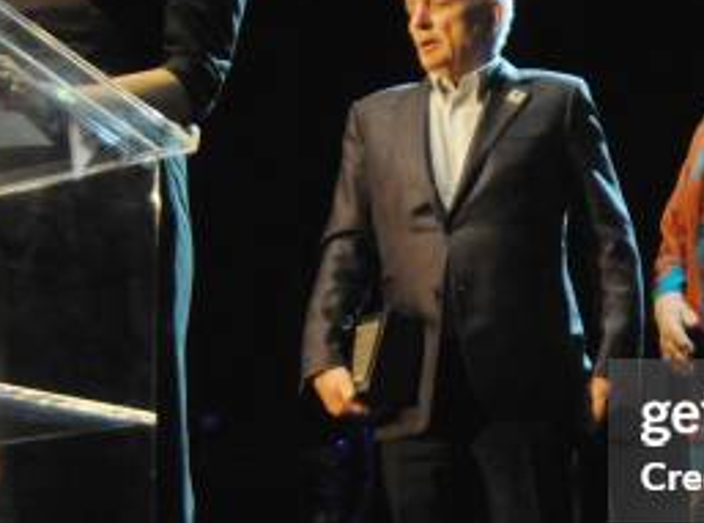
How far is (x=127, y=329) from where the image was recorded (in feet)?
5.30

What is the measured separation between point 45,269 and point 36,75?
0.16 meters

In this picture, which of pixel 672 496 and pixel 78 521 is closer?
pixel 78 521

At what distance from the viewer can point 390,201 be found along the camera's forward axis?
2.90 metres

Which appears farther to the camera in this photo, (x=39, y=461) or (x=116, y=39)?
(x=116, y=39)

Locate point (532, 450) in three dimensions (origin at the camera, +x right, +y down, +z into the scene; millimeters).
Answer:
(270, 282, 2664)

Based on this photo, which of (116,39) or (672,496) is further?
(672,496)

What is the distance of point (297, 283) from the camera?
5.87m

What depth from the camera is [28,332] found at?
1.48m

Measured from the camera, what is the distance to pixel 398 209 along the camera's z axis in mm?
2877

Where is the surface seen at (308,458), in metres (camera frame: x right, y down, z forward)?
(-0.12, 0.54, 4.95)

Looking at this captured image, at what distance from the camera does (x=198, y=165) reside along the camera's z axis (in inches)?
225

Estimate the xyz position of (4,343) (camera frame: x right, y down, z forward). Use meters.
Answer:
(-0.28, 0.07, 1.44)

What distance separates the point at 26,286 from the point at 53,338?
7 centimetres

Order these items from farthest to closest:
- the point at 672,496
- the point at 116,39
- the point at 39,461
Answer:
the point at 672,496
the point at 116,39
the point at 39,461

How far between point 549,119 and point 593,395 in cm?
45

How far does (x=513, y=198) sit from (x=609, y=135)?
2.84m

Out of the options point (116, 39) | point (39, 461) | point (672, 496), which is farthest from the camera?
point (672, 496)

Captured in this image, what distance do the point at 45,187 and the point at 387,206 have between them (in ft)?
4.61

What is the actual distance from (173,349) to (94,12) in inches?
16.5

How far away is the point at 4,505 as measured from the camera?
1.50 m

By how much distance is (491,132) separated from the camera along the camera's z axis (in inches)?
111

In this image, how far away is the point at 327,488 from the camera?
196 inches
